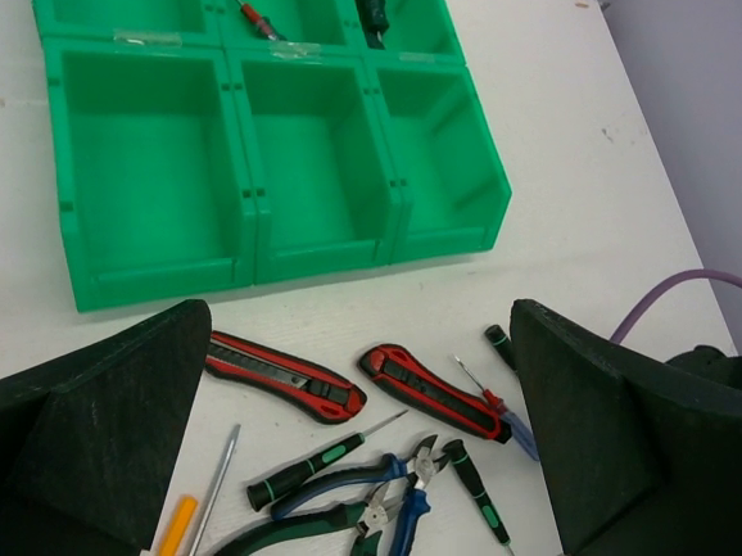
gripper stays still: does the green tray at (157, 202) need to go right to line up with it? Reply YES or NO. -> YES
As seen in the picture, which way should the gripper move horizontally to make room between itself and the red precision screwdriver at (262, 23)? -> right
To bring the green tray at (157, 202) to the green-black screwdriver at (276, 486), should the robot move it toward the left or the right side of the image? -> right
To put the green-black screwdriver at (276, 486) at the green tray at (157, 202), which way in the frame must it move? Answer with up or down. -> up
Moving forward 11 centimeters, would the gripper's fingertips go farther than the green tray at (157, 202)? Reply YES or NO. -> NO
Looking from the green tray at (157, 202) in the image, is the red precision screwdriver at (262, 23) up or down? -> up
